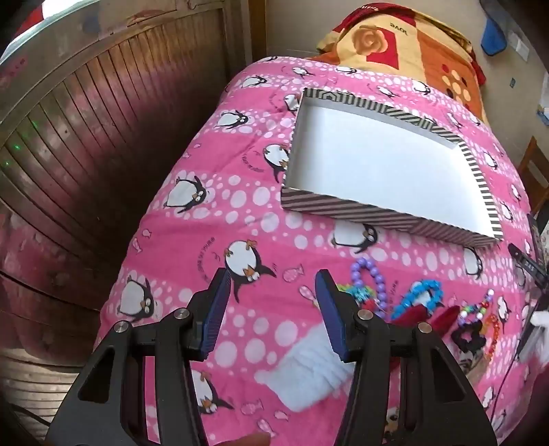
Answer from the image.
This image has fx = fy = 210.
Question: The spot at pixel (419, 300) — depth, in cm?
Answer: about 17.1 cm

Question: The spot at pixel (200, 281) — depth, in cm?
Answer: about 18.4 cm

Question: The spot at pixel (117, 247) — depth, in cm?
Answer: about 30.8 cm

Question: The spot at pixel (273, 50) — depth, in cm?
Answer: about 59.9 cm

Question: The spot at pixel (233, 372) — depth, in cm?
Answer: about 14.5 cm

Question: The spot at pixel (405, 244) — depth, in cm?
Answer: about 20.0 cm

